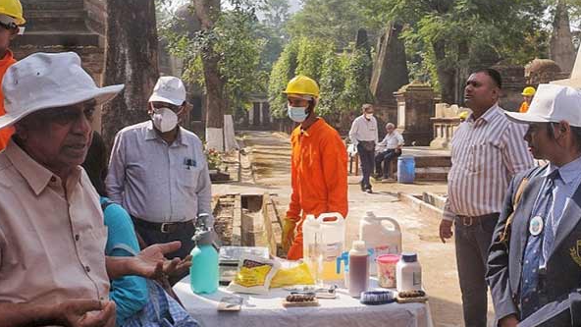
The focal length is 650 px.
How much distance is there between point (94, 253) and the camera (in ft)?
6.83

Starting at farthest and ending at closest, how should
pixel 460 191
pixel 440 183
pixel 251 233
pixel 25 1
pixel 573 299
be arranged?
pixel 440 183
pixel 251 233
pixel 25 1
pixel 460 191
pixel 573 299

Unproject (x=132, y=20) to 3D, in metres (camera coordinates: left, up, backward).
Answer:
(1.67, 1.51, -7.08)

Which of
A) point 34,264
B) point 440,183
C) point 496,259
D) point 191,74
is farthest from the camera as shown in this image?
point 191,74

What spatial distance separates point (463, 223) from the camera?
4.57 metres

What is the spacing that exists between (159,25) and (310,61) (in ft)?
35.3

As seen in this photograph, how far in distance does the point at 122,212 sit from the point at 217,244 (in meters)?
1.63

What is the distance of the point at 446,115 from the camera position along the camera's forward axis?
907 inches

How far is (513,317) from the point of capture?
2941 millimetres

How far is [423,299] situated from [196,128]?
1287 inches

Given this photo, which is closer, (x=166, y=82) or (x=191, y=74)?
(x=166, y=82)

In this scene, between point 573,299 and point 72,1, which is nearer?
point 573,299

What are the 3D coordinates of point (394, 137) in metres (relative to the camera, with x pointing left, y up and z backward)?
(-2.76, 0.68, -17.16)

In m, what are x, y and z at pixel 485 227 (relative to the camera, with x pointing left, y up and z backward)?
(-1.36, -0.44, -4.42)

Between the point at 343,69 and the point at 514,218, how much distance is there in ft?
90.8

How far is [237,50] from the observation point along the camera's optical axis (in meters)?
22.0

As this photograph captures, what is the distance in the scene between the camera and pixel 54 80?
1976mm

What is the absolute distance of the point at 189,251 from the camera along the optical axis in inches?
180

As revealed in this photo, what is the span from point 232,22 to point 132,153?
18.9 meters

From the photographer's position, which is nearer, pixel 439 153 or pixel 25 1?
pixel 25 1

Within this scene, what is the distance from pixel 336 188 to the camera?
466cm

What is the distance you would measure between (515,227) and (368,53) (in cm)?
3046

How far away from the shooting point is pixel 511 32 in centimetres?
2931
